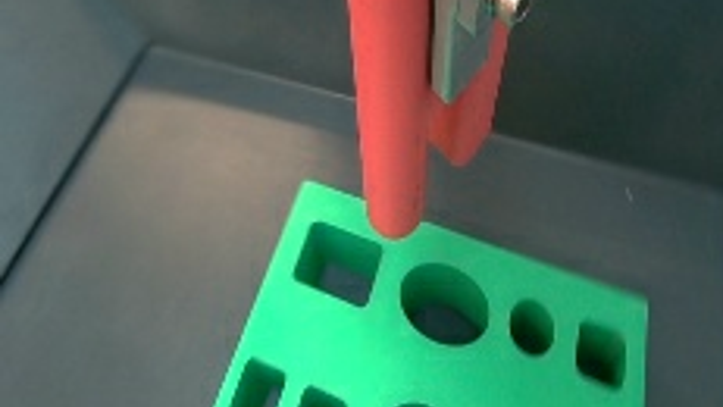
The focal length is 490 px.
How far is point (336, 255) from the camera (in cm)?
35.7
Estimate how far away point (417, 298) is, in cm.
33.9
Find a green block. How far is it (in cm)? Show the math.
Location: (536, 377)
Endpoints: (235, 359), (642, 373)
Size in pixels = sqrt((642 - 235)^2 + (373 - 359)^2) = 407 px
True size ≈ 23.7 cm
Distance = focal length * true size / size in pixels = 490 * 23.7 / 407 = 28.5 cm
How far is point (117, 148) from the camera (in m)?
0.438
